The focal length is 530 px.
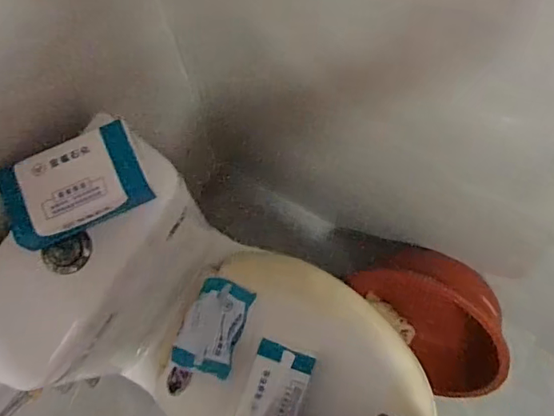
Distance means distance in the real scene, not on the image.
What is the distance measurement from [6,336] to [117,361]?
0.212 meters

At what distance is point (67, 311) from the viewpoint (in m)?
0.767

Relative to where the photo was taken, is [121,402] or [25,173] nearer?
[25,173]

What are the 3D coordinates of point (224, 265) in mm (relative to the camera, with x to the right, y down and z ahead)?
(-96, 104, 960)

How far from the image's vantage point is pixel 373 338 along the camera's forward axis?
95.4cm

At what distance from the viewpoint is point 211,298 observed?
85.1 cm

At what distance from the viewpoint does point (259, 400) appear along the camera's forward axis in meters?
0.794

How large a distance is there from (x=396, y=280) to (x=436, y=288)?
3.83 inches

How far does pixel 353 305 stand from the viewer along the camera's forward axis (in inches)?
38.21

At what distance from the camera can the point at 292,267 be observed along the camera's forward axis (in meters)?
0.984

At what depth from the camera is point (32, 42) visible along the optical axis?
22.59 inches

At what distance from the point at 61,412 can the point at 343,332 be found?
0.664m

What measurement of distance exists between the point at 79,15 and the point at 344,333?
0.674 metres

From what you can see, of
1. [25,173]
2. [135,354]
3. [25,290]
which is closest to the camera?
[25,173]

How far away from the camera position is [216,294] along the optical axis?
2.784 feet

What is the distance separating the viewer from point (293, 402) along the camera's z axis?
808mm

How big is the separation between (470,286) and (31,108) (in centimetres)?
102.1

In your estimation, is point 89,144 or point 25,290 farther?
point 25,290

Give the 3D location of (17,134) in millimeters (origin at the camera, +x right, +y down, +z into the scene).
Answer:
(-306, -87, 616)

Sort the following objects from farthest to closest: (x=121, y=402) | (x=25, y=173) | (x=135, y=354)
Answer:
(x=121, y=402) → (x=135, y=354) → (x=25, y=173)

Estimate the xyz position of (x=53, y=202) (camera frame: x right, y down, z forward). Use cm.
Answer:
(-24.1, -0.6, 56.7)

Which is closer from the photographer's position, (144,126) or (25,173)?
(25,173)

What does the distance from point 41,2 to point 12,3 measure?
0.131ft
